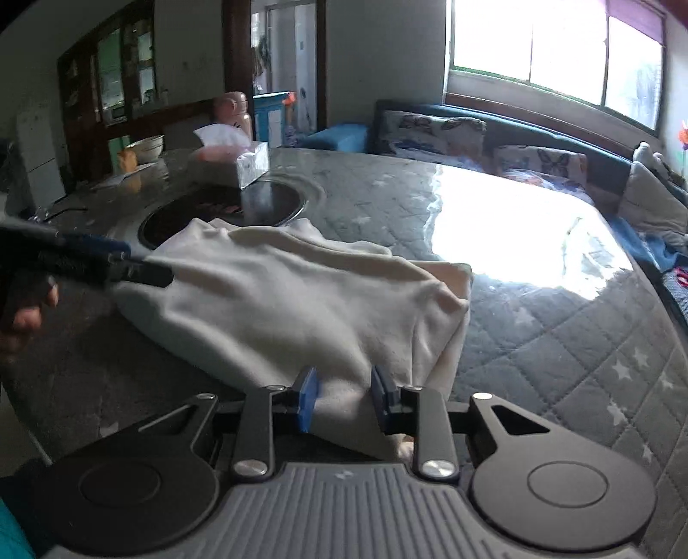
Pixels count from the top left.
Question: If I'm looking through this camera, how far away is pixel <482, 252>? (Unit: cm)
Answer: That's 30.8 centimeters.

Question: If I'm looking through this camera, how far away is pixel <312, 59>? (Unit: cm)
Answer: That's 344.1 centimeters.

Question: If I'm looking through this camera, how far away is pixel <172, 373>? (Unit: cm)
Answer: That's 18.5 centimeters.

